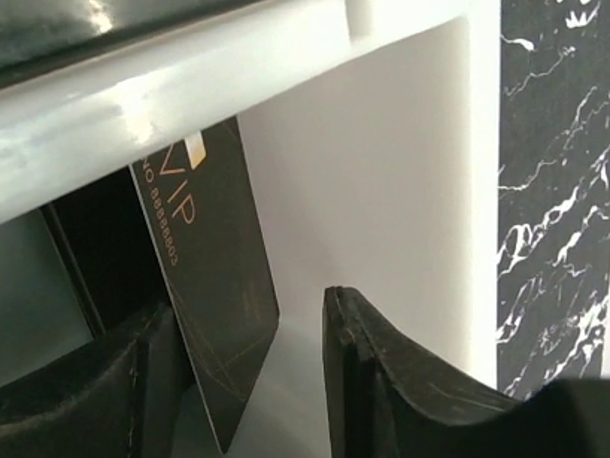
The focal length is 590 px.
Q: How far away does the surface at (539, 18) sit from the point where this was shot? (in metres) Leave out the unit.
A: 0.269
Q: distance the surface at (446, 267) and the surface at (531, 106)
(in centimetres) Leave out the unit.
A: 19.5
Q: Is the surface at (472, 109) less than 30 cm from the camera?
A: Yes.
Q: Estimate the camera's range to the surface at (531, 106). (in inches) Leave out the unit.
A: 11.3
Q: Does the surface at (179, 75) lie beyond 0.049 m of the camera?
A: Yes.
